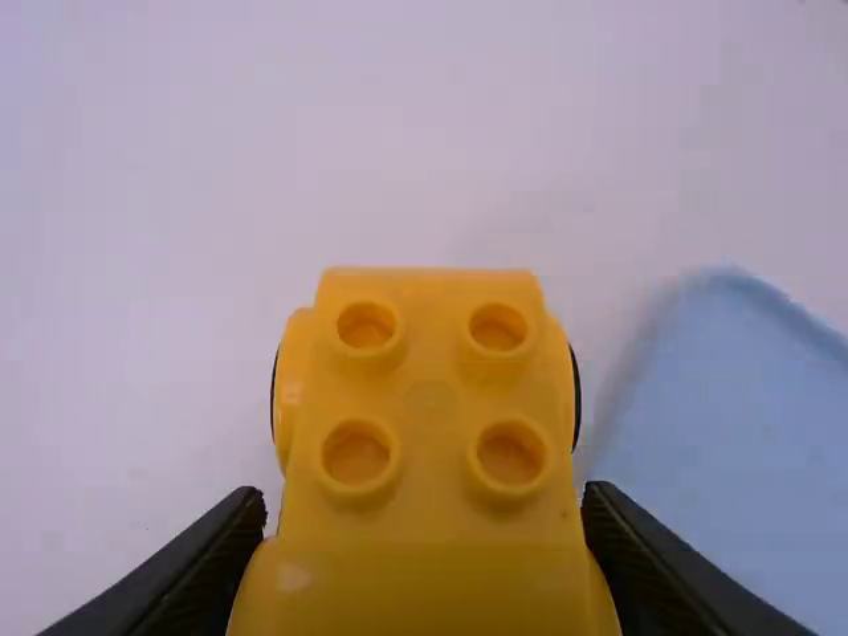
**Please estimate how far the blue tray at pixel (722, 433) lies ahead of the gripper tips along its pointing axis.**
96 mm

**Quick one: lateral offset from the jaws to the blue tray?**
right: 117 mm

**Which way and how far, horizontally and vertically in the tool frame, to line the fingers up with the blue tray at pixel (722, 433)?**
right: 117 mm and down: 56 mm

